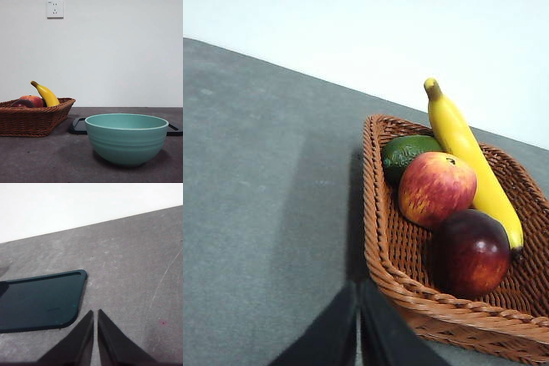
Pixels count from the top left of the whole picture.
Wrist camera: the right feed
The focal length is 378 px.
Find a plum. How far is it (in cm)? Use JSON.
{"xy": [473, 252], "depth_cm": 27.1}
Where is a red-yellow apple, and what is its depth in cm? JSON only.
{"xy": [436, 189], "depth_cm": 33.3}
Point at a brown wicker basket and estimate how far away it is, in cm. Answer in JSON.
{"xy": [454, 313], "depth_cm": 21.3}
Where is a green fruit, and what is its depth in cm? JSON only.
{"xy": [408, 154], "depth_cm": 39.4}
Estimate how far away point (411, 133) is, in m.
0.456
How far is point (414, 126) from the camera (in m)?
0.457
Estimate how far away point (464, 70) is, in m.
0.698
